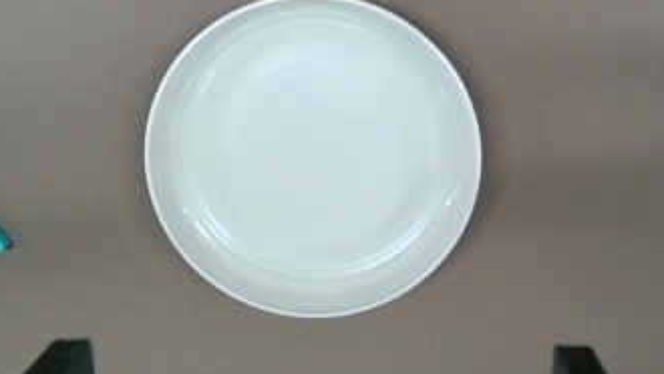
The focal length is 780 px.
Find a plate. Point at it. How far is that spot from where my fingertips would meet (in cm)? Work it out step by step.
Where the fingertips would meet: at (330, 362), depth ≈ 16.4 cm
Plate: at (316, 151), depth ≈ 48.1 cm
Forward = object depth − fingertip depth = 48.1 − 16.4 = 31.7 cm
Right of the fingertips ≈ -2.9 cm
Down from the fingertips ≈ -1.5 cm
Total distance = √(forward² + right² + down²) = √(31.7² + (-2.9)² + (-1.5)²) = 31.9 cm
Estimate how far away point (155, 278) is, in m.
0.501
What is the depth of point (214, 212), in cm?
48.5
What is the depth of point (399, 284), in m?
0.480
